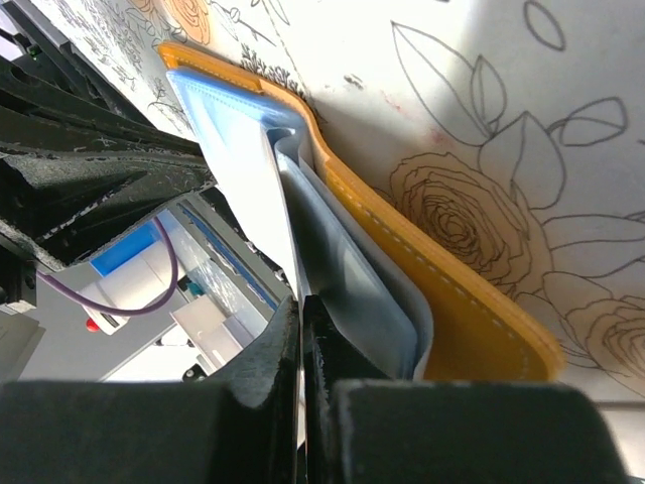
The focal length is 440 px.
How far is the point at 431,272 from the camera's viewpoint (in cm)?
9.7

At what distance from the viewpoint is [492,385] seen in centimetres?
3.5

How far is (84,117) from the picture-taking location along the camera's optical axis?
0.159 metres

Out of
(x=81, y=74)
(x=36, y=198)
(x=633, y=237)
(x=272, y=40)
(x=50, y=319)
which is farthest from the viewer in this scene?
(x=50, y=319)

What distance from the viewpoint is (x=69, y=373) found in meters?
2.167

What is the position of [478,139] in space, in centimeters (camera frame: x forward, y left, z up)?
(7.7, -2.7, 1.8)

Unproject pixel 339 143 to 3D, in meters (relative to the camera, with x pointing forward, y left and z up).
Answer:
(0.113, -0.004, 0.025)

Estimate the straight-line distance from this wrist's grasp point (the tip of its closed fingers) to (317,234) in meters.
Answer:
0.040

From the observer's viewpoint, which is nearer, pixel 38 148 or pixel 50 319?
pixel 38 148

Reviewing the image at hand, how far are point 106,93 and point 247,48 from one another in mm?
249

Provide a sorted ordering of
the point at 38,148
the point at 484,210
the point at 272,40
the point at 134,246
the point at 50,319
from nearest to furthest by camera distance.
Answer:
1. the point at 484,210
2. the point at 272,40
3. the point at 38,148
4. the point at 134,246
5. the point at 50,319

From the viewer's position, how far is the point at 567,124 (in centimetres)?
6.3

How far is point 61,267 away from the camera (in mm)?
180

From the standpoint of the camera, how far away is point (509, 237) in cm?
8.6

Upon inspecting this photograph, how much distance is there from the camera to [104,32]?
22.0 cm

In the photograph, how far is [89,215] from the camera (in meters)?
0.182

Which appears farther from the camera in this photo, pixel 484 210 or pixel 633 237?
pixel 484 210

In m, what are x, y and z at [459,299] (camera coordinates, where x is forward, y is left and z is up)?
(0.095, -0.029, -0.013)

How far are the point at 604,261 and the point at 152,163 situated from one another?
6.20 inches

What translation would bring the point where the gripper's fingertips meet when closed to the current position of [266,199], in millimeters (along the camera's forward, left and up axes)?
(8, 13, 35)

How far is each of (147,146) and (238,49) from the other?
68 mm

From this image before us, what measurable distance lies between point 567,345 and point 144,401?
0.290 ft

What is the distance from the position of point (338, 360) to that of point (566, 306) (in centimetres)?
4.6

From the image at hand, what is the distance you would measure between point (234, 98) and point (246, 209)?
58 millimetres

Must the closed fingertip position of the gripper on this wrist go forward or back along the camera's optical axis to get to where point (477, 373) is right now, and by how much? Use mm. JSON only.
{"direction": "back", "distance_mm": 46}

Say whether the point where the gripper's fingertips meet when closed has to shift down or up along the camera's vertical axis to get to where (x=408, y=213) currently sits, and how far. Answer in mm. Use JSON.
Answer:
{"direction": "up", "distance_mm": 27}
